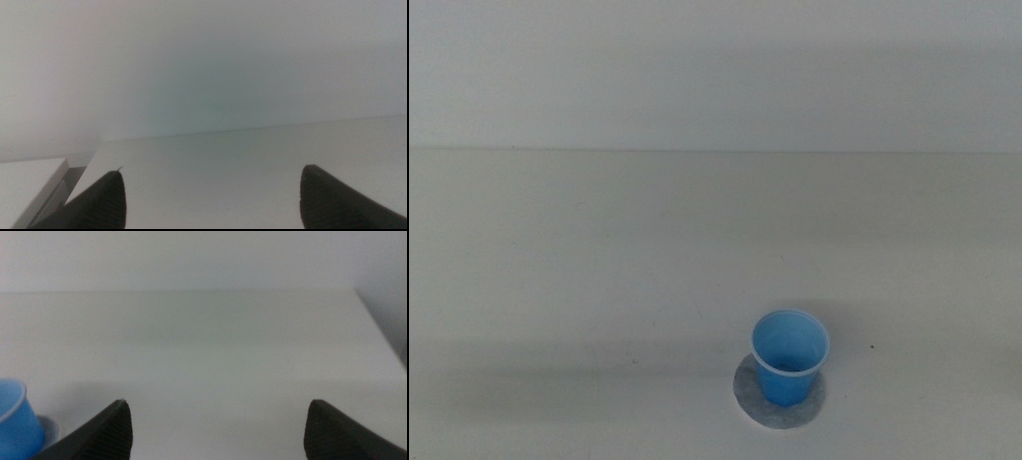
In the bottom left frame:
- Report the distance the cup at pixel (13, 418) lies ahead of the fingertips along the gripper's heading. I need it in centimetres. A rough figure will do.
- 13 cm
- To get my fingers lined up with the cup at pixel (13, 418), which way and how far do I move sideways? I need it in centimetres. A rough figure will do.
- Left 19 cm
